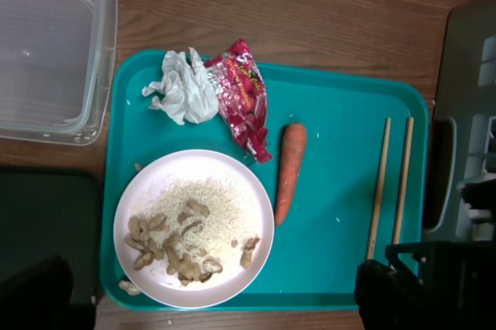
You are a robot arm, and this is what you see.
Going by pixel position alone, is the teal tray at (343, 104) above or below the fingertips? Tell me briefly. In the 2D image, the teal tray at (343, 104) is above the fingertips.
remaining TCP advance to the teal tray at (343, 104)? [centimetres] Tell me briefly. 32.1 centimetres from the fingertips.
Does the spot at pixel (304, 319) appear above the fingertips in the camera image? No.
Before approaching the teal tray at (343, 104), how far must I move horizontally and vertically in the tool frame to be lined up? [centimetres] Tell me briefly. Move 17.1 centimetres to the right and 2.9 centimetres down.
